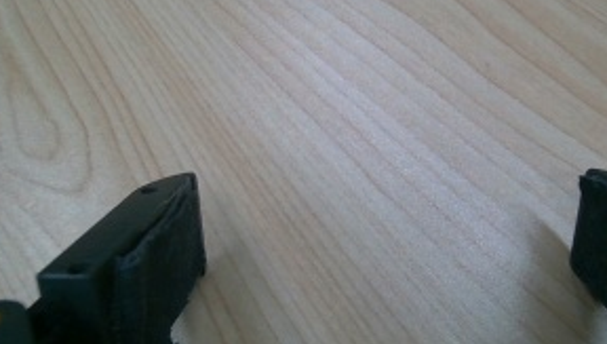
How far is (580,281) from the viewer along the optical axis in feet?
0.310

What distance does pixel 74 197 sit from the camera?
0.114m

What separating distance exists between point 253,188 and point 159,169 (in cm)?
2.4

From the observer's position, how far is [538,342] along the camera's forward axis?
3.54 inches

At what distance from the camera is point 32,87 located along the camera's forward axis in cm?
13.1

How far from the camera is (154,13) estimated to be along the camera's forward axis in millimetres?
141

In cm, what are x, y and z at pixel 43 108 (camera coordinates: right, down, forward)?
(-6.8, -1.7, 12.7)

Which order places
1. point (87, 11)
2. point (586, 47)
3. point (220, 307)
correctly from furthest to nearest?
point (87, 11)
point (586, 47)
point (220, 307)

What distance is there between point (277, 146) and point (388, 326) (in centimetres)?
5.0

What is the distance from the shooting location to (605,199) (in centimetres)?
7.3

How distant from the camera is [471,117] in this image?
11.6 centimetres

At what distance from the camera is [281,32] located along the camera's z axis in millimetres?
134

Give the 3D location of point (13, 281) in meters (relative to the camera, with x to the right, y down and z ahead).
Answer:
(-0.062, 0.024, 0.106)

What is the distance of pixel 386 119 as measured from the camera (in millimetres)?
117

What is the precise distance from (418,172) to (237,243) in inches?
1.80

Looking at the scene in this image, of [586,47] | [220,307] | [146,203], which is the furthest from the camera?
[586,47]

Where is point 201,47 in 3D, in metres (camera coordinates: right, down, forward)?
(-0.029, -0.036, 0.133)

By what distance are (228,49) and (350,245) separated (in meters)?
0.067

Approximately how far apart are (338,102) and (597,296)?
0.243 feet

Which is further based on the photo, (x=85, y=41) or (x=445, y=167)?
(x=85, y=41)

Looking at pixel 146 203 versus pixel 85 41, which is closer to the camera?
pixel 146 203

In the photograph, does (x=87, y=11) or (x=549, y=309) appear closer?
(x=549, y=309)

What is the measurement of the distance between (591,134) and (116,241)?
11.1cm
